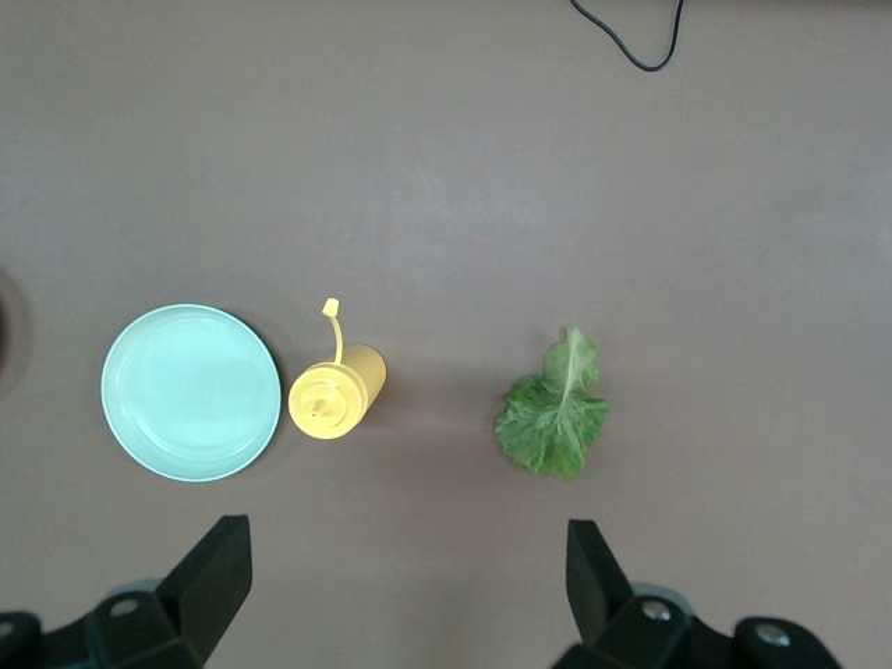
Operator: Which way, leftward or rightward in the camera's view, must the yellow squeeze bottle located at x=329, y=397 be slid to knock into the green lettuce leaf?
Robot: rightward
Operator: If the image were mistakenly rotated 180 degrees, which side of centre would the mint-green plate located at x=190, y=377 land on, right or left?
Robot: right
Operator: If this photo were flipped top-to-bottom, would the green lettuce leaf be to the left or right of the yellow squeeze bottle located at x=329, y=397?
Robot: right
